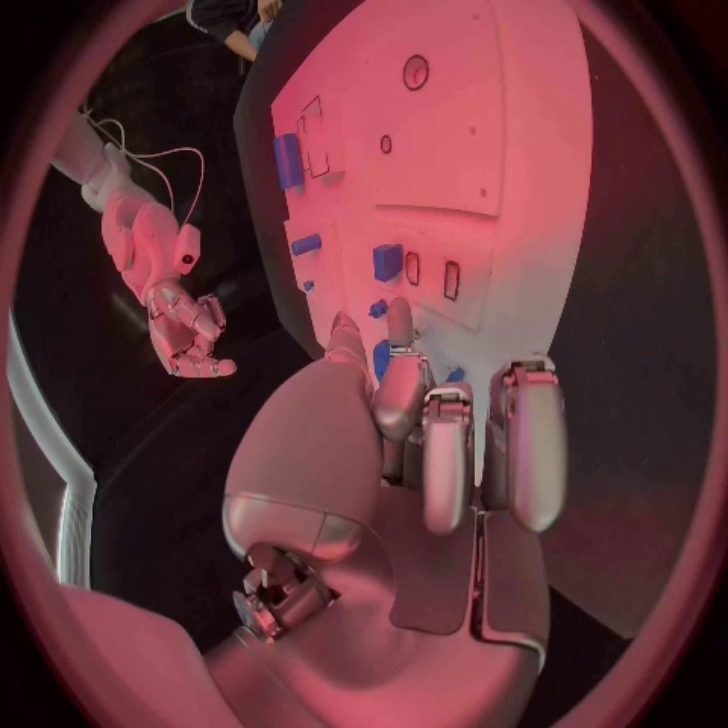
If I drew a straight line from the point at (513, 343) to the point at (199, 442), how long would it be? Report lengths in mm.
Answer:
~900mm.
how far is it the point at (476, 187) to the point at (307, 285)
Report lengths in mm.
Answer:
~275mm.
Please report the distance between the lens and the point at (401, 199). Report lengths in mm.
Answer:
~143mm.
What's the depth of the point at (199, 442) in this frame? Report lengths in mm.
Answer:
~594mm.
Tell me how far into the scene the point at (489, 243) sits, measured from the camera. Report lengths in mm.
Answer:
~114mm.
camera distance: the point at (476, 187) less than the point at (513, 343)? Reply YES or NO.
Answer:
YES.
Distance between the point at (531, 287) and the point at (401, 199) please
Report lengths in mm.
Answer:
~109mm.
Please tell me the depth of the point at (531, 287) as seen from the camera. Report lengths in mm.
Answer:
~104mm.
